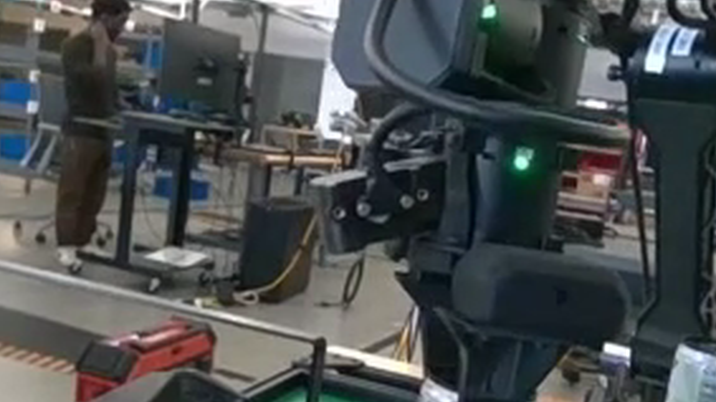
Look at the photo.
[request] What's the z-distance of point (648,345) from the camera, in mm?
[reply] Its depth is about 688 millimeters.
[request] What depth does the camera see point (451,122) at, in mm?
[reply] About 355 millimeters from the camera.
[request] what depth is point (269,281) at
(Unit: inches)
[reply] Looks like 185.3 inches.
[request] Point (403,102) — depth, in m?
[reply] Looks like 0.320 meters.
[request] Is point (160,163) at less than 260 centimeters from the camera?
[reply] No.
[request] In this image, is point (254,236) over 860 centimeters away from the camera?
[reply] No.
